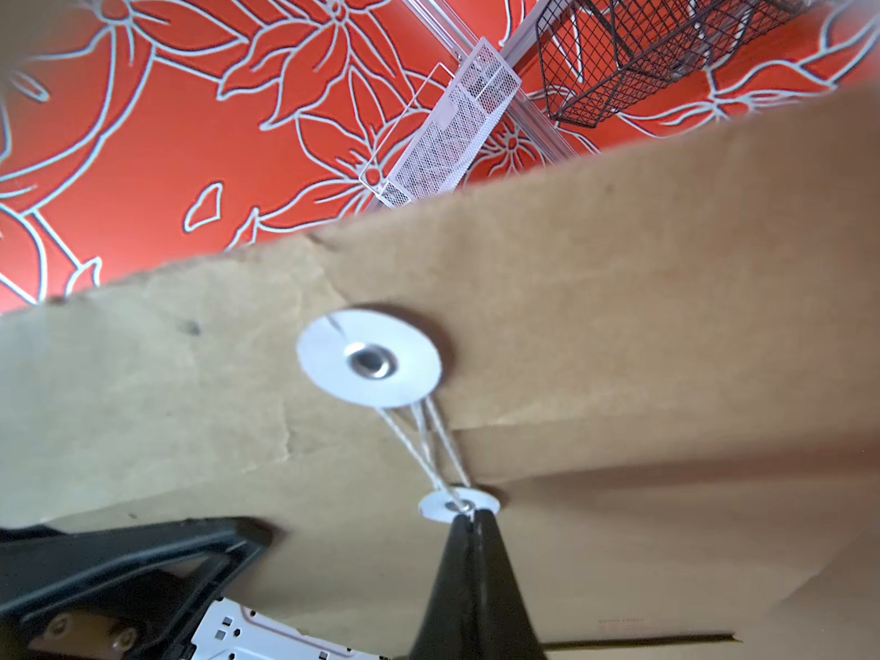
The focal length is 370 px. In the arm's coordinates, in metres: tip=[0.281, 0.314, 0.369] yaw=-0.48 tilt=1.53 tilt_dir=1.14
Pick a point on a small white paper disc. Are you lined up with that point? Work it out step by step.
Small white paper disc: pixel (435, 507)
Going straight down, the gripper lands at: (476, 532)
Gap right in the picture ≈ -0.020 m
Gap up in the picture ≈ 0.018 m
Picture right, in the arm's axes = (cos(yaw), sin(yaw)) = (cos(-0.48), sin(-0.48)) = (0.887, -0.462)
Picture up, in the arm's axes = (-sin(yaw), cos(yaw)) = (0.462, 0.887)
Move = gap right * picture right + gap up * picture up = -0.020 * (0.887, -0.462) + 0.018 * (0.462, 0.887) = (-0.009, 0.025) m
New position = tip + move = (0.281, 0.314) + (-0.009, 0.025) = (0.272, 0.339) m
Length of the move = sqrt((-0.009)^2 + 0.025^2) = 0.027 m
Lined up (within 0.02 m)? 0.027 >= 0.02, so no
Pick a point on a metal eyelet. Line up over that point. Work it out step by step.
Metal eyelet: pixel (369, 360)
Going straight down, the gripper lands at: (476, 532)
Gap right in the picture ≈ 0.021 m (measured in the arm's xy plane; from this camera angle, the point appears left of the landing spot)
Gap up in the picture ≈ 0.003 m
Picture right, in the arm's axes = (cos(yaw), sin(yaw)) = (cos(-0.48), sin(-0.48)) = (0.887, -0.462)
Picture up, in the arm's axes = (-sin(yaw), cos(yaw)) = (0.462, 0.887)
Move = gap right * picture right + gap up * picture up = 0.021 * (0.887, -0.462) + 0.003 * (0.462, 0.887) = (0.020, -0.007) m
New position = tip + move = (0.281, 0.314) + (0.020, -0.007) = (0.301, 0.307) m
Length of the move = sqrt(0.020^2 + (-0.007)^2) = 0.021 m
Lined up before moving (within 0.02 m)? 0.021 >= 0.02, so no
